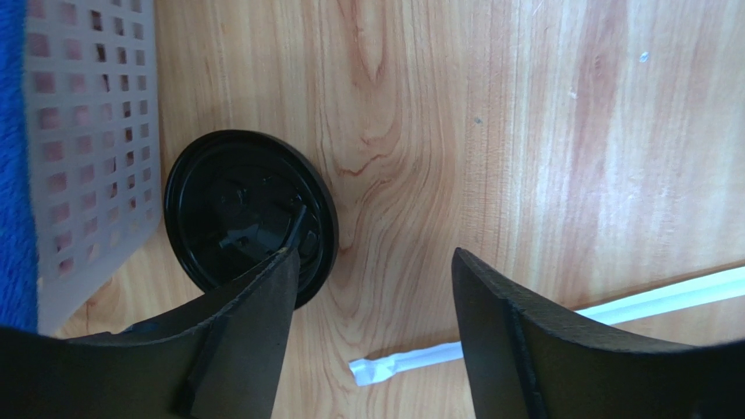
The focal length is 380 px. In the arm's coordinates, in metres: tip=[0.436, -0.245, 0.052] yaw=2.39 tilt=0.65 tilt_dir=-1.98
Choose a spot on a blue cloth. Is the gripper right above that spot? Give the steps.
Blue cloth: pixel (19, 269)
Going straight down, the gripper lands at: (396, 232)
Gap right in the picture ≈ -0.067 m
Gap up in the picture ≈ 0.021 m, after correcting for the viewing angle (in raw pixels, the point is below the landing spot)
Picture right, in the arm's axes = (cos(yaw), sin(yaw)) = (cos(2.39), sin(2.39)) = (-0.731, 0.683)
Picture up, in the arm's axes = (-sin(yaw), cos(yaw)) = (-0.683, -0.731)
Move = gap right · picture right + gap up · picture up = -0.067 · (-0.731, 0.683) + 0.021 · (-0.683, -0.731) = (0.035, -0.061) m
Target = tip + move = (0.436, -0.245) + (0.035, -0.061) = (0.471, -0.306) m
Length of the move = √(0.035² + (-0.061)²) = 0.070 m
Lined up (within 0.02 m)? 0.070 ≥ 0.02, so no
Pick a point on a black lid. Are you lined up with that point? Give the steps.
Black lid: pixel (247, 201)
Going straight down, the gripper lands at: (396, 232)
Gap right in the picture ≈ -0.075 m
Gap up in the picture ≈ 0.013 m
Picture right, in the arm's axes = (cos(yaw), sin(yaw)) = (cos(2.39), sin(2.39)) = (-0.731, 0.683)
Picture up, in the arm's axes = (-sin(yaw), cos(yaw)) = (-0.683, -0.731)
Move = gap right · picture right + gap up · picture up = -0.075 · (-0.731, 0.683) + 0.013 · (-0.683, -0.731) = (0.046, -0.061) m
Target = tip + move = (0.436, -0.245) + (0.046, -0.061) = (0.482, -0.306) m
Length of the move = √(0.046² + (-0.061)²) = 0.076 m
Lined up (within 0.02 m)? 0.076 ≥ 0.02, so no
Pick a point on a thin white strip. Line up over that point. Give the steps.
Thin white strip: pixel (717, 287)
Going straight down, the gripper lands at: (396, 232)
Gap right in the picture ≈ 0.139 m
Gap up in the picture ≈ -0.014 m
Picture right, in the arm's axes = (cos(yaw), sin(yaw)) = (cos(2.39), sin(2.39)) = (-0.731, 0.683)
Picture up, in the arm's axes = (-sin(yaw), cos(yaw)) = (-0.683, -0.731)
Move = gap right · picture right + gap up · picture up = 0.139 · (-0.731, 0.683) + (-0.014) · (-0.683, -0.731) = (-0.092, 0.105) m
Target = tip + move = (0.436, -0.245) + (-0.092, 0.105) = (0.344, -0.140) m
Length of the move = √((-0.092)² + 0.105²) = 0.140 m
Lined up before moving (within 0.02 m)? 0.140 ≥ 0.02, so no
